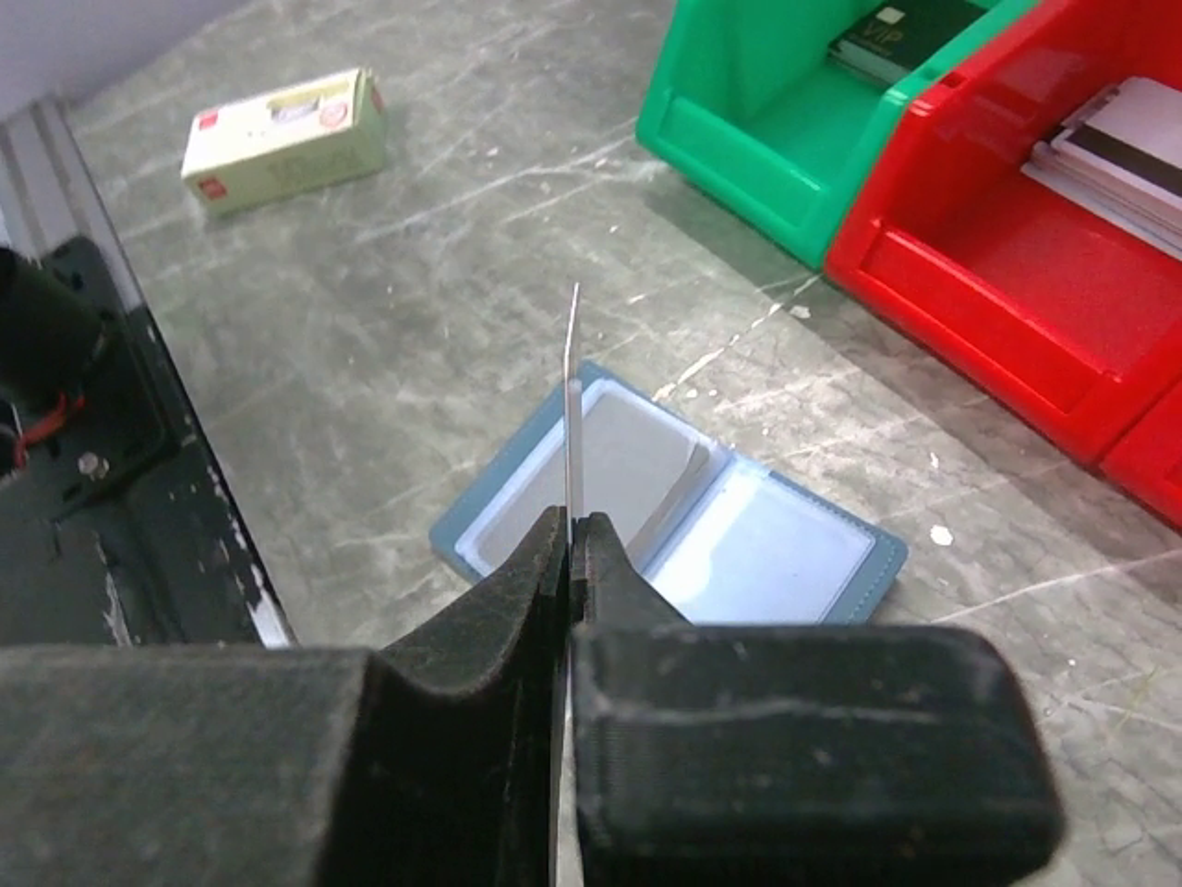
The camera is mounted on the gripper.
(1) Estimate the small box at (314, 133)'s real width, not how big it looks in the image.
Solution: 6.1 centimeters
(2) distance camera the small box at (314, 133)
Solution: 40.2 centimeters
